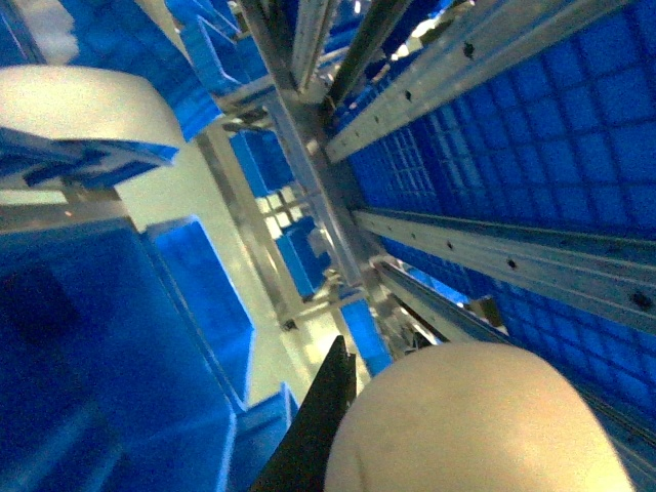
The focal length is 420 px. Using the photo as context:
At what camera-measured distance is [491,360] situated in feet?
0.27

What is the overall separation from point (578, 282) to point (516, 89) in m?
0.13

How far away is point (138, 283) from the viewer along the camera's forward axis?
0.55m

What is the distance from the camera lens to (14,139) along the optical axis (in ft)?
1.22

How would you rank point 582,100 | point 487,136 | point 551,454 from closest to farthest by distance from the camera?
point 551,454 < point 582,100 < point 487,136

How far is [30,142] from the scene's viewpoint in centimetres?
40.1

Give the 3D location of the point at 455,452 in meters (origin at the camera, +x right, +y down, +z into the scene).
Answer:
(0.020, 0.033, 0.069)

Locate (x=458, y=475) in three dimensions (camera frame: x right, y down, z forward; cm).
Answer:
(2.0, 3.6, 6.7)

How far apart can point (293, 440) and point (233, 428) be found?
0.56 m

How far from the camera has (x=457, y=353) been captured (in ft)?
0.28

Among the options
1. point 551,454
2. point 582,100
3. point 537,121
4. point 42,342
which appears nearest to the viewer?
point 551,454

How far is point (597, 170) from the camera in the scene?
245 millimetres

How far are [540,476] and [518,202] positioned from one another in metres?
0.31

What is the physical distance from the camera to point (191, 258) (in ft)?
3.08

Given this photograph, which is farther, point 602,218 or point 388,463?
point 602,218

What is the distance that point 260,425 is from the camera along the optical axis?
65.5cm

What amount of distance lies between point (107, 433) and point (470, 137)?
1.824 ft

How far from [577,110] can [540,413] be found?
0.723ft

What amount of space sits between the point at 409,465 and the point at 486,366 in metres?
0.03

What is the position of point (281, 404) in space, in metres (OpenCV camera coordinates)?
(-0.092, 0.240, 0.670)

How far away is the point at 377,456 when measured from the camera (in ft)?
0.24

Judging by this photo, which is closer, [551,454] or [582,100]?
[551,454]

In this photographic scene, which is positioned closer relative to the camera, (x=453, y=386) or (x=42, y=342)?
(x=453, y=386)
